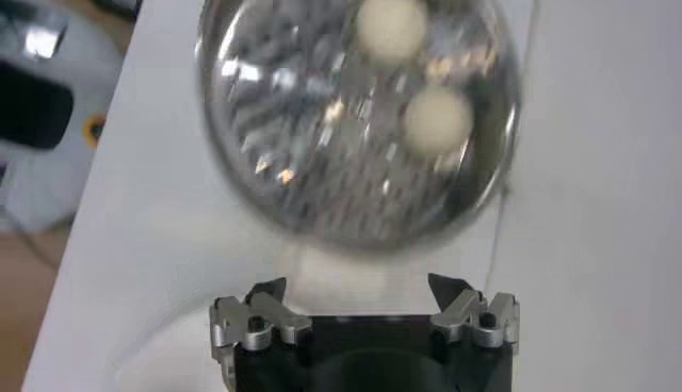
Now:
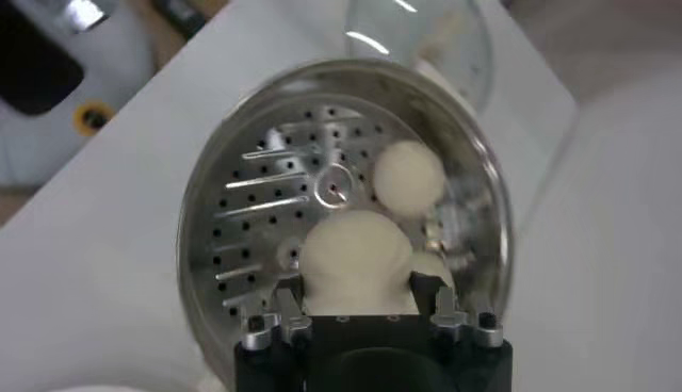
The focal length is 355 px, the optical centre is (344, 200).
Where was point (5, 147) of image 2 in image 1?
[43, 183]
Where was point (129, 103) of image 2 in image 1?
[120, 76]
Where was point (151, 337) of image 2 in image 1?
[228, 265]
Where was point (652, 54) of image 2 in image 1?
out of view
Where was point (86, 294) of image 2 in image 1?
[162, 248]
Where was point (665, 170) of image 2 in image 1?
out of view
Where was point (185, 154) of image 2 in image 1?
[188, 104]
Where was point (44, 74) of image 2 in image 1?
[39, 105]
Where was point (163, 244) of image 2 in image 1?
[204, 187]
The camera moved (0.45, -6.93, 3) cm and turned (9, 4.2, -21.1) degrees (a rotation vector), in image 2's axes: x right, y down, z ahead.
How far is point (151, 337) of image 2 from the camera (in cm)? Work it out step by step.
In image 1: (228, 265)
Lens distortion: small
With the camera's turn undone = (228, 265) rotated by (-9, -4.2, 21.1) degrees = (167, 271)
Shift in y = 271 - 337 = -66 px
Pixels from centre = 271 - 200 = 71 px
Depth = (focal length · move down - pixels from centre · move ahead) / shift = (355 · (-6.93) - 71 · 3) / (-66) = (-2460.15 - 213) / (-66) = -2673.15 / (-66) = 40.5 cm
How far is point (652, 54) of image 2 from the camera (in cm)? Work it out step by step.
In image 1: out of view, so can't triangulate
Depth by eye ≈ 72.9 cm
